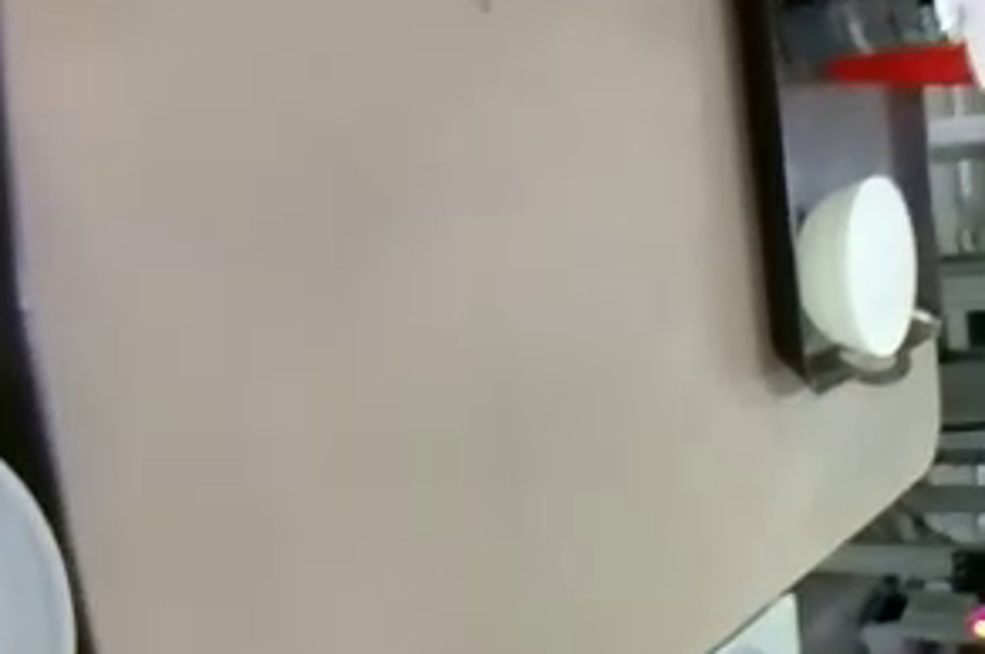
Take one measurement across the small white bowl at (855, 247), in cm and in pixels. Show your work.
True span ≈ 10.7 cm
Edge pixels: (856, 183), (856, 352)
Apparent span = 352 − 183 = 169 px
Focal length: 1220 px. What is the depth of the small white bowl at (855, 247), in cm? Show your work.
Depth = focal length × true span ÷ apparent span = 1220 × 10.7 ÷ 169 = 77.2 cm
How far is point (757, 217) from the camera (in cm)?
74.1
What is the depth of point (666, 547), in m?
0.66
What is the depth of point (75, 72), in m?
0.34
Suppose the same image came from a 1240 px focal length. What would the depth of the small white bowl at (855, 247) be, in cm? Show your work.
Depth = focal length × true span ÷ apparent span = 1240 × 10.7 ÷ 169 = 78.5 cm
